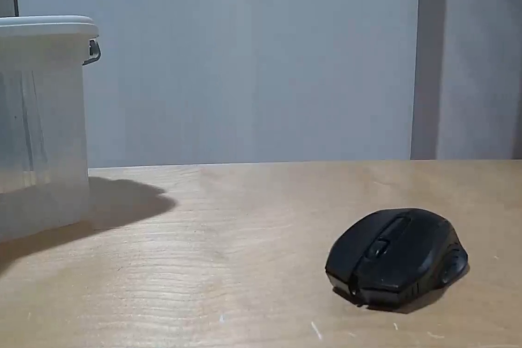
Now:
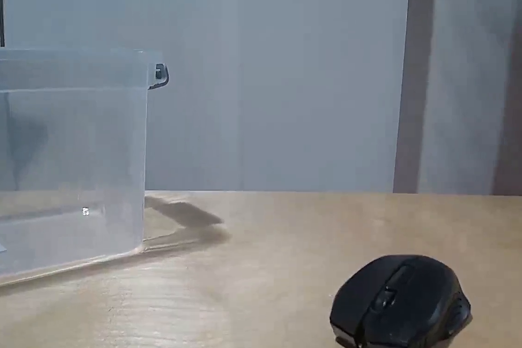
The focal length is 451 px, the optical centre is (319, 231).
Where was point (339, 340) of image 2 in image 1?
[336, 290]
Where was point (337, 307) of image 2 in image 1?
[332, 257]
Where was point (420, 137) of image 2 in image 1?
[436, 110]
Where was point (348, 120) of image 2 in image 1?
[362, 95]
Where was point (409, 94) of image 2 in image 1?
[424, 67]
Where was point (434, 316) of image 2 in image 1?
[426, 263]
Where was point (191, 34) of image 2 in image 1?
[203, 16]
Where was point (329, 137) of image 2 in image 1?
[344, 113]
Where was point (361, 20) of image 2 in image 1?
out of view
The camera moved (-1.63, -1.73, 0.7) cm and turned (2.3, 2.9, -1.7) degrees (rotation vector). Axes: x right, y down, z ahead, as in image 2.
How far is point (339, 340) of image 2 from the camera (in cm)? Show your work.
In image 1: (336, 290)
Lens distortion: small
With the camera's turn undone = (336, 290) rotated by (-2.3, -2.9, 1.7) degrees = (311, 309)
Disparity in y = 309 − 340 = -31 px
Pixels from centre = 309 − 231 = 78 px
Depth = (focal length × move down − pixels from centre × move ahead) ÷ disparity = (451 × (-1.73) − 78 × 0.7) ÷ (-31) = (-780.23 − 54.6) ÷ (-31) = -834.83 ÷ (-31) = 26.9 cm
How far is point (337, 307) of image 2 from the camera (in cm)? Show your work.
In image 1: (332, 257)
Lens distortion: small
With the camera's turn undone = (332, 257) rotated by (-2.3, -2.9, 1.7) degrees = (308, 275)
Disparity in y = 275 − 307 = -32 px
Pixels from centre = 275 − 231 = 44 px
Depth = (focal length × move down − pixels from centre × move ahead) ÷ disparity = (451 × (-1.73) − 44 × 0.7) ÷ (-32) = (-780.23 − 30.8) ÷ (-32) = -811.03 ÷ (-32) = 25.3 cm
